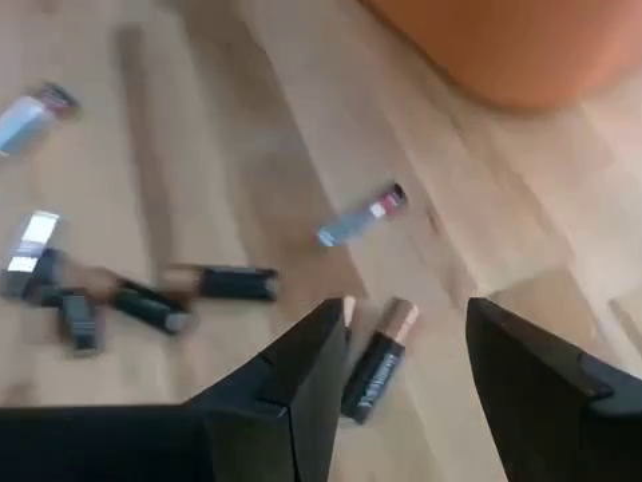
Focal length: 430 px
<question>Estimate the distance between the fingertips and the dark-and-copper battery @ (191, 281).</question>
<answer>11 cm</answer>
